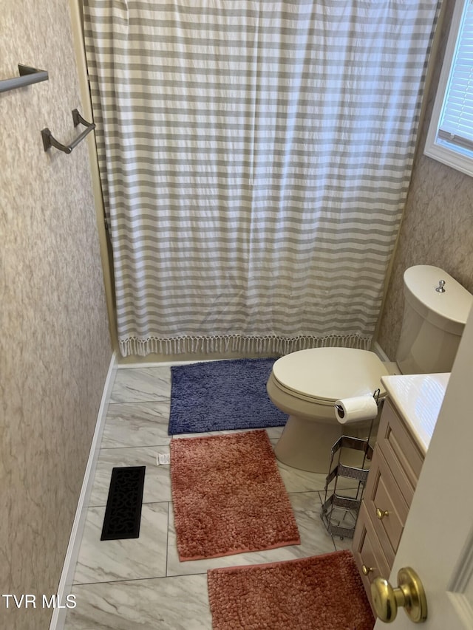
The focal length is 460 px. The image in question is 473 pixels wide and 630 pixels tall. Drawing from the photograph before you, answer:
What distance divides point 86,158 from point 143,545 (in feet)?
5.05

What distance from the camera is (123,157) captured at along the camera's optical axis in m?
2.00

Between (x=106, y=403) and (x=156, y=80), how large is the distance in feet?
4.85

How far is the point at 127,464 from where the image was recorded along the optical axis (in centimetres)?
197

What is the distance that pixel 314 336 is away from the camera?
255cm

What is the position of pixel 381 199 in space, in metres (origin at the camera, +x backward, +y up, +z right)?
(-2.24, 0.57, 0.71)

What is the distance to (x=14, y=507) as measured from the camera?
3.46 feet

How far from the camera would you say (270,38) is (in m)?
1.88

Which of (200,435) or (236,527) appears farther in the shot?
(200,435)

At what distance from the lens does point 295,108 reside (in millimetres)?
2012

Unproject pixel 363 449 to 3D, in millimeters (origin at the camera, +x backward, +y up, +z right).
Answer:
(-1578, -464, 440)

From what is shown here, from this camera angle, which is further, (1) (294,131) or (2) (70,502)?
(1) (294,131)

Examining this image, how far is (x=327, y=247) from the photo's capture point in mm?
2336

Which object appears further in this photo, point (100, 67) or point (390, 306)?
point (390, 306)

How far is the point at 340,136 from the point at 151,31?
91cm

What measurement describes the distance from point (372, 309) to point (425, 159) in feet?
2.63

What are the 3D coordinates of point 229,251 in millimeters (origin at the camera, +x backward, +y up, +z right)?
(-2287, 318, -35)

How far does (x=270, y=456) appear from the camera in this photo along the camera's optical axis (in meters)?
2.02

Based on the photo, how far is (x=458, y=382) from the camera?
1.77 ft

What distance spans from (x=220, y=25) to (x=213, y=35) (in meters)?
0.04

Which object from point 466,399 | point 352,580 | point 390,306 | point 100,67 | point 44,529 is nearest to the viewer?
point 466,399

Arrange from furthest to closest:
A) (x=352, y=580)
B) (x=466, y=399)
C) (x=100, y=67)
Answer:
(x=100, y=67) > (x=352, y=580) > (x=466, y=399)

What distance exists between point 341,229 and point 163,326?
1.05m
